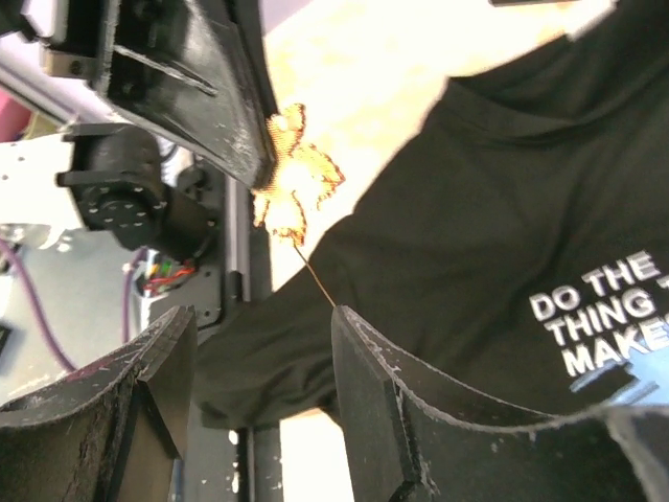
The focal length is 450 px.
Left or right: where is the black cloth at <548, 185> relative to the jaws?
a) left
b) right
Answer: b)
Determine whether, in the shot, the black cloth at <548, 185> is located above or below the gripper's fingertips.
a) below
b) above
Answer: b)
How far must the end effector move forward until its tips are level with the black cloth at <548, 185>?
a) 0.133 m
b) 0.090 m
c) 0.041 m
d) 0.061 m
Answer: a)
